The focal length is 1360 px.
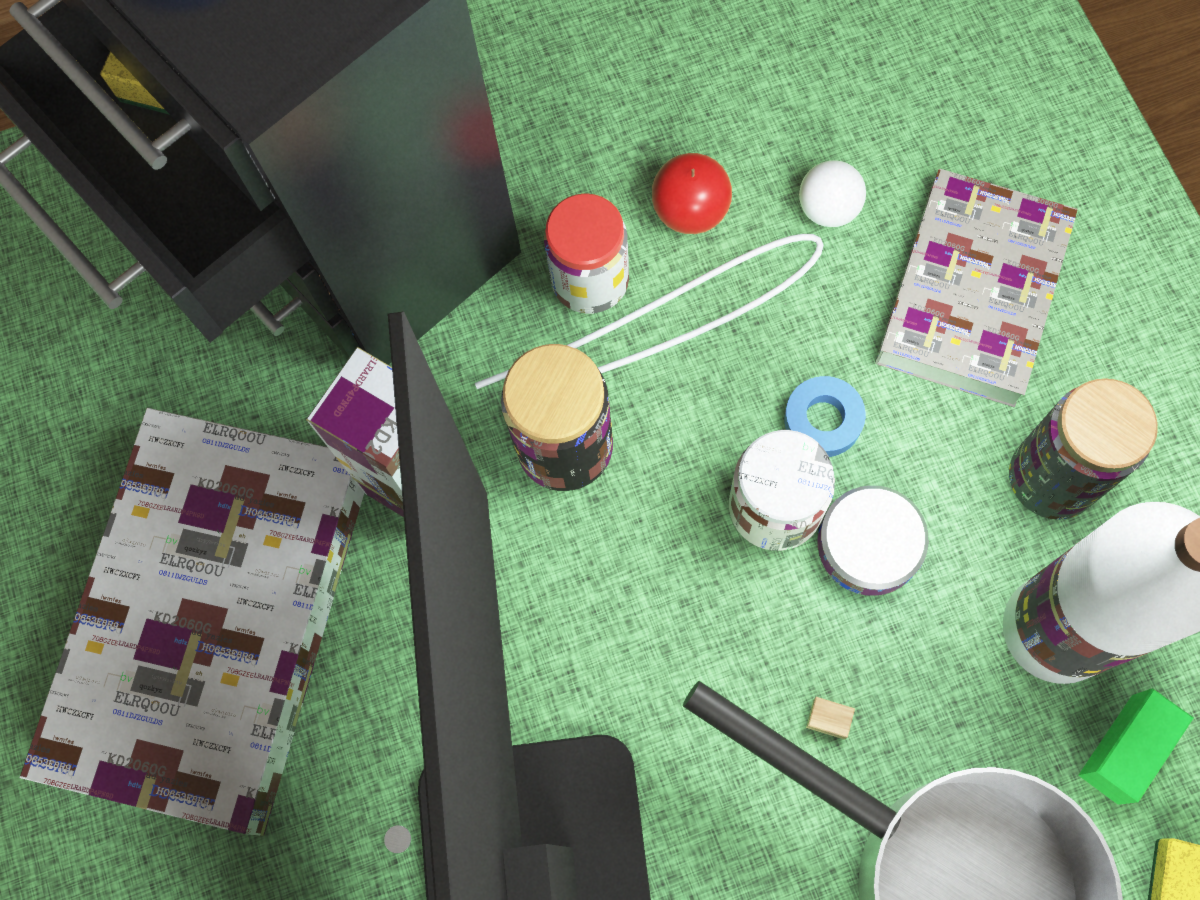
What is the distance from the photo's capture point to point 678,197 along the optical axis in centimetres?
114.4

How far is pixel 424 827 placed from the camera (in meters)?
1.051

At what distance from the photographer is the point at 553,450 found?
1017mm

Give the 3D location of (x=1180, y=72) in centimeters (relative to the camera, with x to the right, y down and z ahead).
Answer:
(91.8, -59.7, 214.9)

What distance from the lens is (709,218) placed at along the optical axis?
3.788ft

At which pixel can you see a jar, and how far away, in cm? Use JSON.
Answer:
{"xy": [1083, 448], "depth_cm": 97.5}

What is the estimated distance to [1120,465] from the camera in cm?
97.1

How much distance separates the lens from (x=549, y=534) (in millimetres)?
1125

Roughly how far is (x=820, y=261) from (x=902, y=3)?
27.3cm

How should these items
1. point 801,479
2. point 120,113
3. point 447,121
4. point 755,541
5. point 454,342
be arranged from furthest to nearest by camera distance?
point 454,342 > point 755,541 > point 801,479 > point 447,121 > point 120,113

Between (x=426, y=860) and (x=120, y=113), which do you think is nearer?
(x=120, y=113)

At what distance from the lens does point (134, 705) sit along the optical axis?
104.4 cm

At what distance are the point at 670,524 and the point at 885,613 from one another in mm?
188

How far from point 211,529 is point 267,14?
43.1 centimetres

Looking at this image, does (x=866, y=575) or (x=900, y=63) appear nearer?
(x=866, y=575)

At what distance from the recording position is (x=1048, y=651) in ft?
3.292

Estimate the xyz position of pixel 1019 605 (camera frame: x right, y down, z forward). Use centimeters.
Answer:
(32.2, 11.9, 104.2)

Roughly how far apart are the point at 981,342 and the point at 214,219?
61.6 centimetres
